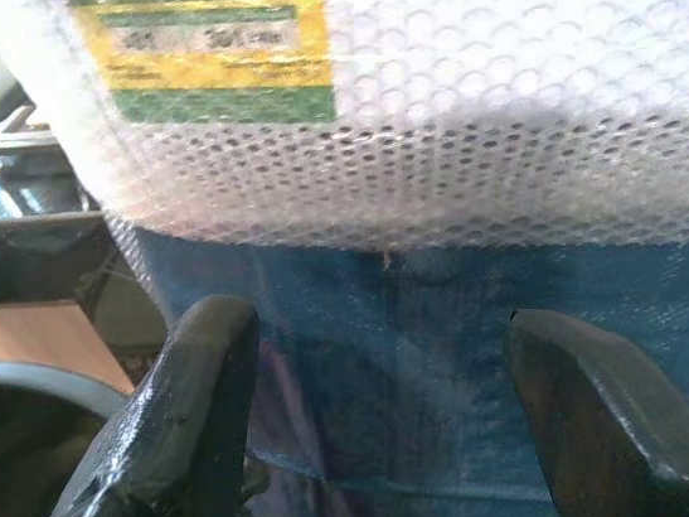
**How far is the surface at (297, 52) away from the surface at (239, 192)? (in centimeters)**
6.8 centimeters

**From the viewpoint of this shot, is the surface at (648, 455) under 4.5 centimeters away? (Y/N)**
N

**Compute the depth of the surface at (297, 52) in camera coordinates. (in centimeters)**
15.7 centimeters

